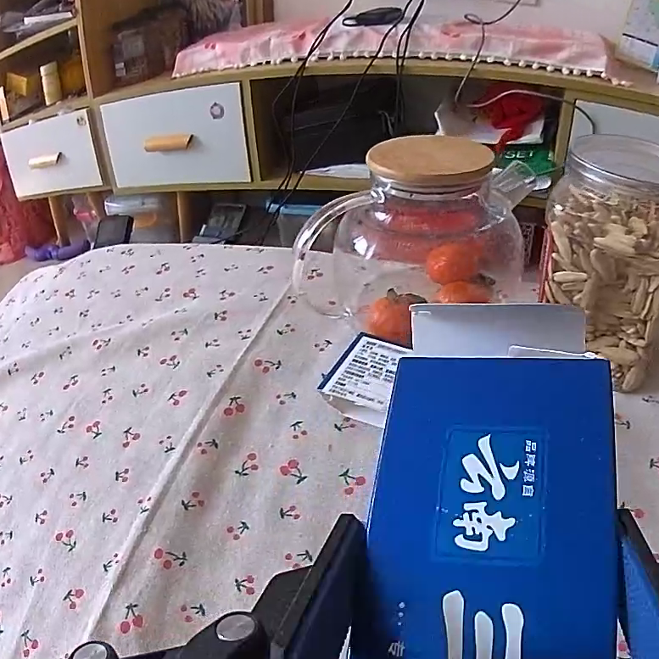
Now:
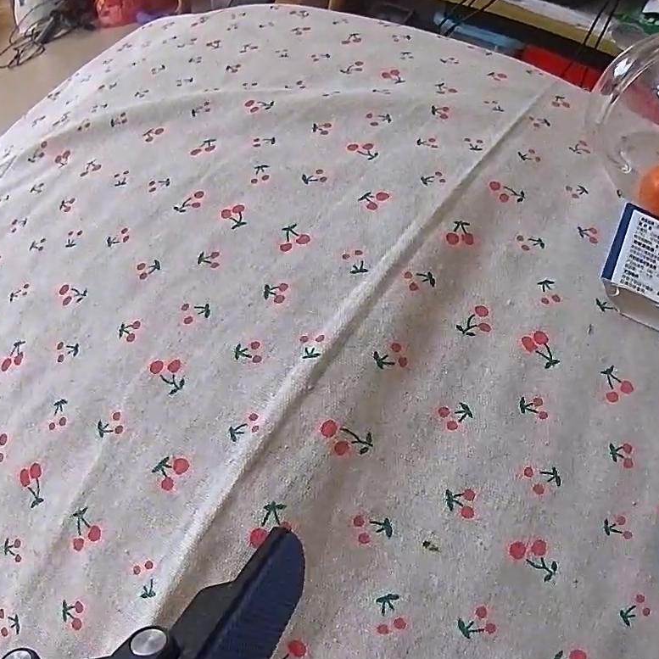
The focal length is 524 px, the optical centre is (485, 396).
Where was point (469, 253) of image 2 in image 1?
[241, 418]
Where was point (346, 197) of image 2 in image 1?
[160, 400]
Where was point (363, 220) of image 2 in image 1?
[171, 414]
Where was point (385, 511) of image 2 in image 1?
[199, 599]
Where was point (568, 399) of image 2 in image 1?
[315, 501]
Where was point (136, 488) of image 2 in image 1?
[56, 612]
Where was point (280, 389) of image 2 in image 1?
[128, 536]
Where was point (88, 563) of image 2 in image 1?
out of view
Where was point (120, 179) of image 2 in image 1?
[21, 415]
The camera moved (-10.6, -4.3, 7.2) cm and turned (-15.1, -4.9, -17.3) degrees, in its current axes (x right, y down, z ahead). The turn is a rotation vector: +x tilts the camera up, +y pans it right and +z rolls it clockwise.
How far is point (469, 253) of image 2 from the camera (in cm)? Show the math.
Same point in image 1: (241, 418)
Lens distortion: too large to triangulate
Estimated depth ≈ 23.3 cm
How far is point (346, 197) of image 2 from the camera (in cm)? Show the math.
Same point in image 1: (160, 400)
Lens distortion: too large to triangulate
Estimated depth ≈ 23.2 cm
